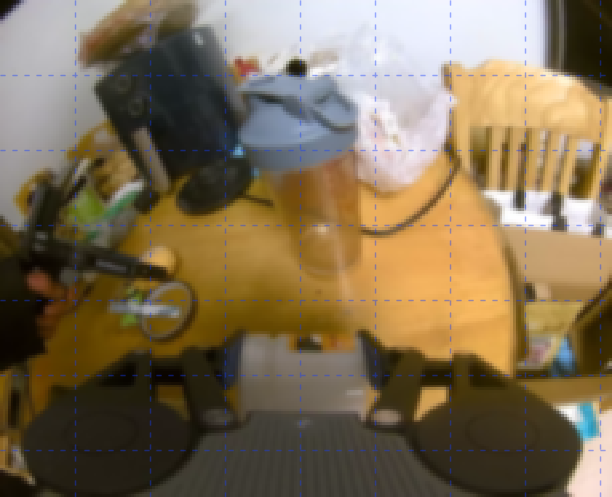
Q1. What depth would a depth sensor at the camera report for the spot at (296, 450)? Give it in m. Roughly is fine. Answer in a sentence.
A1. I'd estimate 0.04m.

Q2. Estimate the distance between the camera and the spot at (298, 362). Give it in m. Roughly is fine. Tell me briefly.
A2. Roughly 0.10m from the viewpoint.

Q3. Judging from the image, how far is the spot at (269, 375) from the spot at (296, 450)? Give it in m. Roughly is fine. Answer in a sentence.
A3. It's about 0.06m.

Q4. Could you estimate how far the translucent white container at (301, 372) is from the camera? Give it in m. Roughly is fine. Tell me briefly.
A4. Estimated at 0.10m.

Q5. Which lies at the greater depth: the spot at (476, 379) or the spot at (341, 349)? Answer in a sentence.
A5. The spot at (341, 349) is the farther one.

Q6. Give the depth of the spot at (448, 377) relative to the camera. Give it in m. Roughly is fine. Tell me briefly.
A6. 0.07m from the camera.

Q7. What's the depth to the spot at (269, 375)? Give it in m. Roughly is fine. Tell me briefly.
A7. 0.10m, roughly.

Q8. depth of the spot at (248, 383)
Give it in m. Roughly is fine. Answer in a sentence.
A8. I'd say 0.09m.

